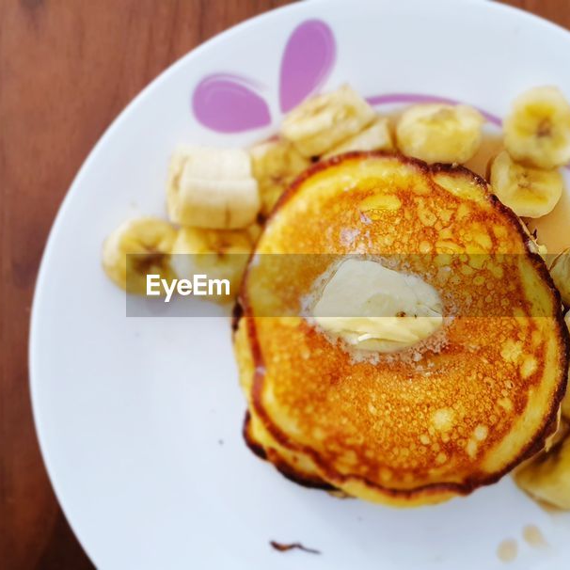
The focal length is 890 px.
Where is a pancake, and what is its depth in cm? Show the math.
Position in the image: (423, 387)
Opposite edges: (366, 153), (434, 502)
Span in the image = sqrt((434 - 366)^2 + (502 - 153)^2) = 356 px
Actual span ≈ 11.9 cm
Distance from the camera = focal length * actual span / span in the image = 890 * 11.9 / 356 = 29.8 cm
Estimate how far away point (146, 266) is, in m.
0.36
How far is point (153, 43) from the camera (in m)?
0.39
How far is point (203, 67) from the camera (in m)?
0.35
